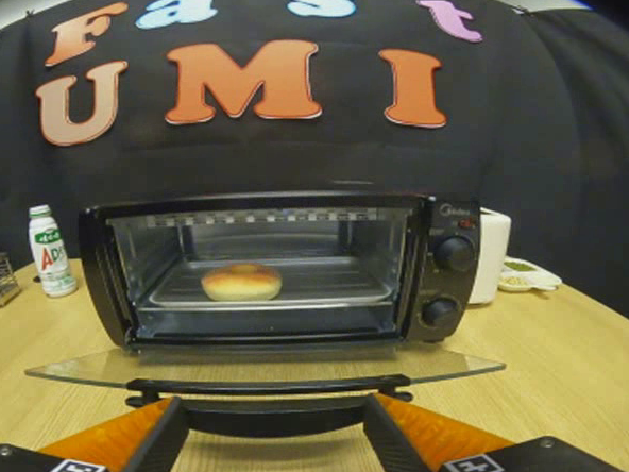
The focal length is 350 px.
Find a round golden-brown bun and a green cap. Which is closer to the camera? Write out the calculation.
Round golden-brown bun: pixel (240, 283), depth ≈ 33.8 cm
Green cap: pixel (39, 212), depth ≈ 48.4 cm
Depths: 33.8 < 48.4
Closer: round golden-brown bun
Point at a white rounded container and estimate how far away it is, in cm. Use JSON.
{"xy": [491, 252], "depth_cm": 40.8}
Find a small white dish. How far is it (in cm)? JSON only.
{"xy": [529, 275], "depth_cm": 54.1}
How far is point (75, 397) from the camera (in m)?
0.282
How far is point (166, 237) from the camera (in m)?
0.444
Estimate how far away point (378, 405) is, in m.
0.133
